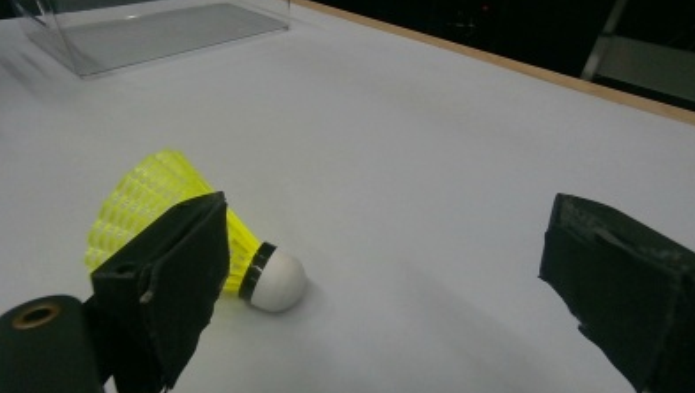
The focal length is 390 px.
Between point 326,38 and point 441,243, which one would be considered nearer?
point 441,243

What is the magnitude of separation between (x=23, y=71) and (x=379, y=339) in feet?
1.327

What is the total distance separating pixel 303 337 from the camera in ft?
0.539

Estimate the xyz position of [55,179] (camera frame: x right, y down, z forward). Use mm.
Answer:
(-181, -10, 235)

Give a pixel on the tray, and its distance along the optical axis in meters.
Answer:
(149, 16), 0.353 meters

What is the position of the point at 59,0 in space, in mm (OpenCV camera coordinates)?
(-226, -153, 296)

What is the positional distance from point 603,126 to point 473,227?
19.1cm

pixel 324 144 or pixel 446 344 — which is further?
pixel 324 144

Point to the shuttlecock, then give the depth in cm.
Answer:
(152, 200), 15.7 cm

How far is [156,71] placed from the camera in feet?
1.185

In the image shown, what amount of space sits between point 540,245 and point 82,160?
290mm

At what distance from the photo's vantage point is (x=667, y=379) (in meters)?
0.064

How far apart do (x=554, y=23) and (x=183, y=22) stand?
4.097ft

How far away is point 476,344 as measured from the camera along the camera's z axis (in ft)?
0.542

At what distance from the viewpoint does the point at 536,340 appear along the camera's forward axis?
0.549 feet

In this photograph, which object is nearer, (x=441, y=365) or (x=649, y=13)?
(x=441, y=365)

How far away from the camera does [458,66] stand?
41.0cm

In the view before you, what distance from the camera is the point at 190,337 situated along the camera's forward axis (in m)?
0.074

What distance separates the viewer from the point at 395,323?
17.1cm
